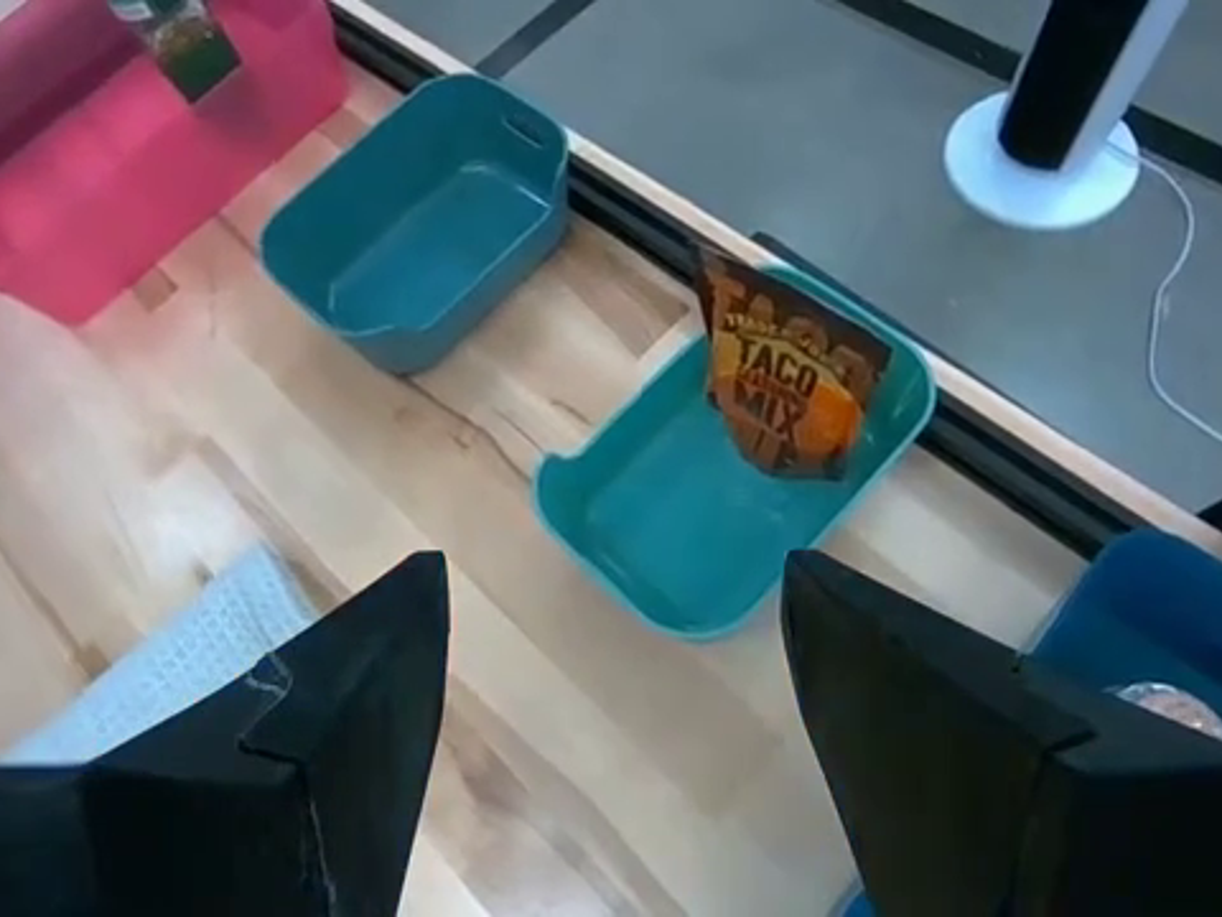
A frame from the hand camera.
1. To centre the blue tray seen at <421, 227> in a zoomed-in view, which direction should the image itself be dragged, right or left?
right
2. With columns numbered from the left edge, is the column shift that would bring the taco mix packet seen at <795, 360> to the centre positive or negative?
negative
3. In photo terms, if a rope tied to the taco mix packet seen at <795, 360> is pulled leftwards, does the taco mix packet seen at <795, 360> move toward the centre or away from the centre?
toward the centre
